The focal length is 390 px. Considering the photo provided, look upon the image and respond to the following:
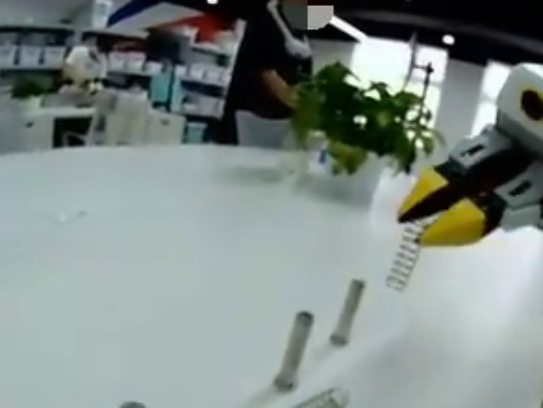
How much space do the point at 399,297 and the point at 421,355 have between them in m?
0.121

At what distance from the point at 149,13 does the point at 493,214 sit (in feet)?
18.112

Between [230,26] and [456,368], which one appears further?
[230,26]

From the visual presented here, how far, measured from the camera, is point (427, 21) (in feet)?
13.784

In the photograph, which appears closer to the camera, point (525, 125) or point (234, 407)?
point (234, 407)

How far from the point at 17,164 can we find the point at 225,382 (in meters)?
0.843

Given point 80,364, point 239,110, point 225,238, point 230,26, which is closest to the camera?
point 80,364

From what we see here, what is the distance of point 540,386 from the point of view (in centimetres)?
30.1

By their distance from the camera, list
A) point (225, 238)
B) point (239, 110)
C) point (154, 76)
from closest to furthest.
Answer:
point (225, 238) → point (239, 110) → point (154, 76)

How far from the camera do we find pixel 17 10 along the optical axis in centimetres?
361.7

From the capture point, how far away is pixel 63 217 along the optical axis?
499 millimetres

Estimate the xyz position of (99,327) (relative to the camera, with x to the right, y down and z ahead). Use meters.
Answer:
(-0.135, 0.091, 0.274)

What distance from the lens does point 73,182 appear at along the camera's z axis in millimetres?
682

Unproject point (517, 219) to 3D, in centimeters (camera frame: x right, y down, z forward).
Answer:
(17.1, 0.1, 23.7)

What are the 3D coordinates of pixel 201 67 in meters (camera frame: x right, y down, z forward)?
(-0.847, -1.759, 4.735)

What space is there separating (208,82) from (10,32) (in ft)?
8.495

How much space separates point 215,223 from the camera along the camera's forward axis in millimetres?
578

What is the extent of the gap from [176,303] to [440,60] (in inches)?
203.91

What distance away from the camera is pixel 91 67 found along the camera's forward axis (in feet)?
10.227

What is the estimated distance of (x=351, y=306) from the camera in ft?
1.018

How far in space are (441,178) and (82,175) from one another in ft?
2.304

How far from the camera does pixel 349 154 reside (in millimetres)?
889

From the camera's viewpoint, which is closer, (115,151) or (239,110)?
(115,151)
